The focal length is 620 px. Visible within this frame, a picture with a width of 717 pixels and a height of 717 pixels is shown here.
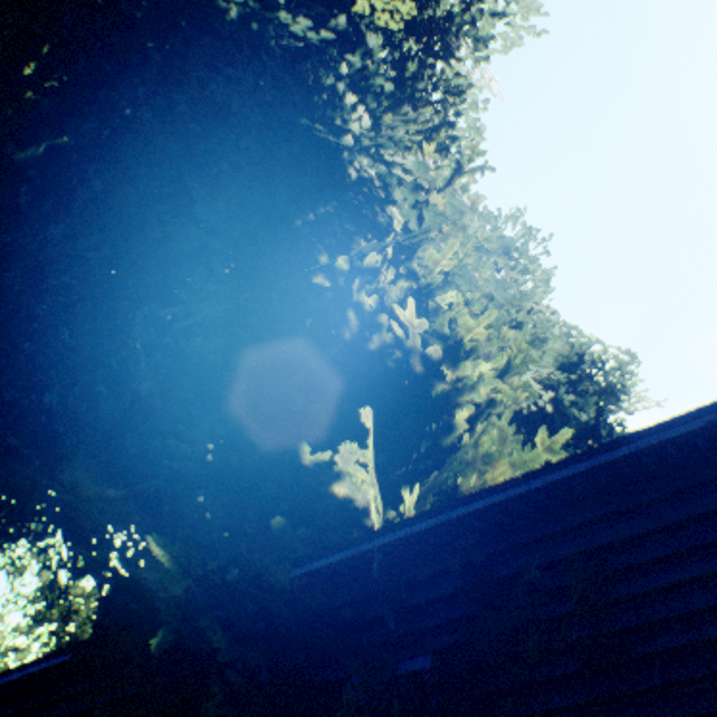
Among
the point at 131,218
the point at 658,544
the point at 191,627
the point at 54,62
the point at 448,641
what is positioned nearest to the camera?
the point at 658,544

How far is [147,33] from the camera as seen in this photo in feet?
28.5

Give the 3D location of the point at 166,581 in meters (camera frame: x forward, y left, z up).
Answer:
(6.18, 1.69, -1.96)

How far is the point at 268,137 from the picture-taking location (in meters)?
8.80

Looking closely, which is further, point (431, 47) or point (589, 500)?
point (431, 47)

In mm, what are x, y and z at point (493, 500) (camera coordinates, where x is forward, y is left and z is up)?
(5622, -1220, -1240)

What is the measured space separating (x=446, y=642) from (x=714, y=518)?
9.82 feet

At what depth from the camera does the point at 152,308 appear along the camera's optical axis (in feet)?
41.5

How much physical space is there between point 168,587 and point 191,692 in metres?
1.66

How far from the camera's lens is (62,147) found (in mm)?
9589

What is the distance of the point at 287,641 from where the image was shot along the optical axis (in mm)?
7176

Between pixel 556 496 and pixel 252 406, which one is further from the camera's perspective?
pixel 252 406

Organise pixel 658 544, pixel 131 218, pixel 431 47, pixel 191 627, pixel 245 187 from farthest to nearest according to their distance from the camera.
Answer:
pixel 431 47
pixel 131 218
pixel 245 187
pixel 191 627
pixel 658 544

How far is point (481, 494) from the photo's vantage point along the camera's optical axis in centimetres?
566

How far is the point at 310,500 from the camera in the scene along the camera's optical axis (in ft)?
28.7

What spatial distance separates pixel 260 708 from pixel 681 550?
14.1 ft

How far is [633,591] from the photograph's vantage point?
18.8 ft

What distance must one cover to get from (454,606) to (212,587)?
2570 millimetres

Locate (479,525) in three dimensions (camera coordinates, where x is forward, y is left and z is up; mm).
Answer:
(6582, -1280, -1694)

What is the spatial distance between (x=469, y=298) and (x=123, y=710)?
7472 millimetres

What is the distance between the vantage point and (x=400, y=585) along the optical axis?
7204 mm

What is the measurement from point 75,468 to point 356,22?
324 inches

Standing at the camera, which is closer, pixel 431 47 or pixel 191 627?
pixel 191 627
